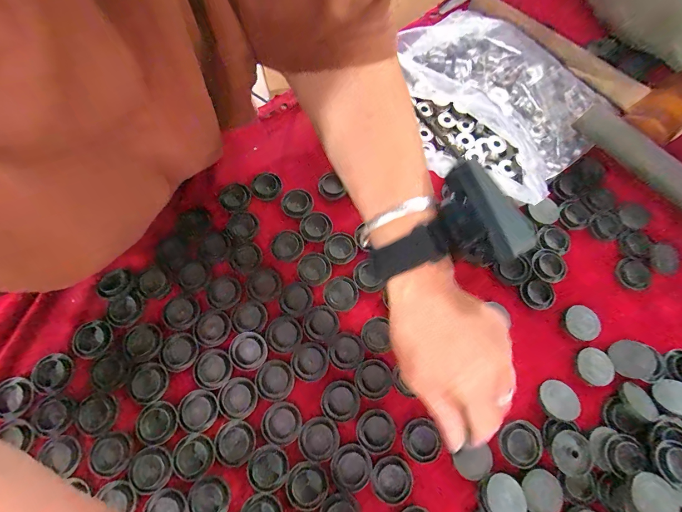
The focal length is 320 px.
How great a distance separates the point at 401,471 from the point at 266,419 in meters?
0.119

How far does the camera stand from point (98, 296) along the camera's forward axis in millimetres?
296

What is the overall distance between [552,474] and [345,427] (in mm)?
172

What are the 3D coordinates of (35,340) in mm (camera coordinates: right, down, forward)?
(-271, 75, 285)

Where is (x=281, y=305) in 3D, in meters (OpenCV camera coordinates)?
(-0.057, 0.047, 0.308)

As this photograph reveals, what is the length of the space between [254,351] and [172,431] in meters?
0.090

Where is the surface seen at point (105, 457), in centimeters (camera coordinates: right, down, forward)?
(-19.0, 16.2, 25.9)

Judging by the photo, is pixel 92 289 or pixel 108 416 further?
pixel 92 289

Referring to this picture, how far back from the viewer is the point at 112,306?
295 millimetres

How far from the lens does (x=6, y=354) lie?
0.283 m

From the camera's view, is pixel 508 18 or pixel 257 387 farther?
pixel 508 18

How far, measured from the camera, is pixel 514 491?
25.3cm

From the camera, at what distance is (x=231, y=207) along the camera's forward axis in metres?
0.333

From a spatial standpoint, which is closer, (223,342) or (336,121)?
(336,121)

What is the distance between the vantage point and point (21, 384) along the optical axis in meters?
0.275

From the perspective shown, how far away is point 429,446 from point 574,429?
0.124m

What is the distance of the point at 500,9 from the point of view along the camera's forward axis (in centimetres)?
39.9

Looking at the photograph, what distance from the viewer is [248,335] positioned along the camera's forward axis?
11.53 inches

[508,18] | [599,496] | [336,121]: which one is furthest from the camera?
[508,18]

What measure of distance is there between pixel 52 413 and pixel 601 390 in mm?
472

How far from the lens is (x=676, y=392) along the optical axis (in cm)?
28.5

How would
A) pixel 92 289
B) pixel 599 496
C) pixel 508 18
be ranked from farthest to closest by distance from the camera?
pixel 508 18
pixel 92 289
pixel 599 496

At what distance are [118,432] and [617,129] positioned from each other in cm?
53.3
